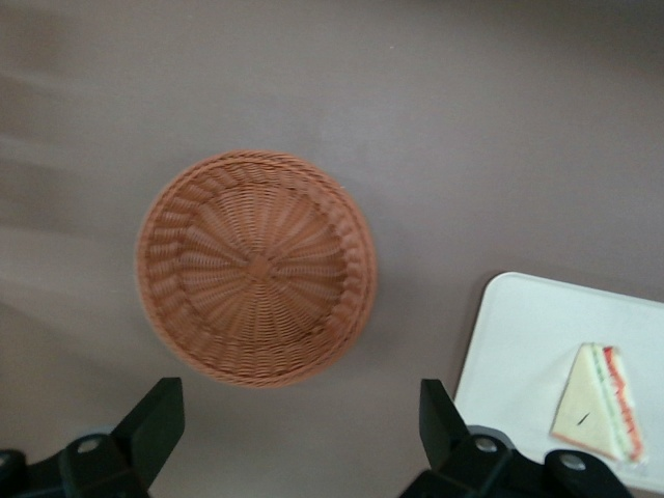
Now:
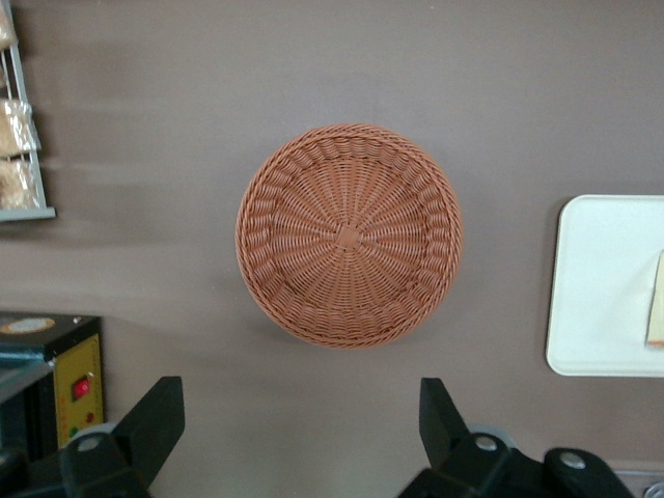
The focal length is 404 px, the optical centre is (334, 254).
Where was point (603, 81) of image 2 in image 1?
[552, 160]
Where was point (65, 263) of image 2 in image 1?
out of view
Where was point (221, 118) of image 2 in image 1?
[152, 117]
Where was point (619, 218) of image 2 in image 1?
[546, 302]
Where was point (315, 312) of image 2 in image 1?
[212, 339]
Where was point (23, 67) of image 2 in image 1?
out of view
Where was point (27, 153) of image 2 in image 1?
out of view
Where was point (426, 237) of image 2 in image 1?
[342, 283]
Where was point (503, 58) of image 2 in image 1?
[455, 116]
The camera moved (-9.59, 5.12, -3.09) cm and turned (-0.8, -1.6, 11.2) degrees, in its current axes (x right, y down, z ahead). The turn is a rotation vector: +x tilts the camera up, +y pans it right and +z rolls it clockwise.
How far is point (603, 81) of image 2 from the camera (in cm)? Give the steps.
Same point in image 1: (552, 160)
Lens distortion: small
With the camera's turn undone = (552, 160) rotated by (0.8, 1.6, -11.2) degrees = (544, 110)
Shift in x = 544 - 603 = -59 px
Pixels from centre = 544 - 334 = 210 px
Depth = (focal length * move right - pixels from centre * move ahead) / shift = (404 * (-9.59) - 210 * (-3.09)) / (-59) = (-3874.36 - (-648.9)) / (-59) = -3225.46 / (-59) = 54.7 cm
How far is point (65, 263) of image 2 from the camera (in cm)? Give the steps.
Same point in image 1: out of view, so can't triangulate
Depth ~ 58.6 cm
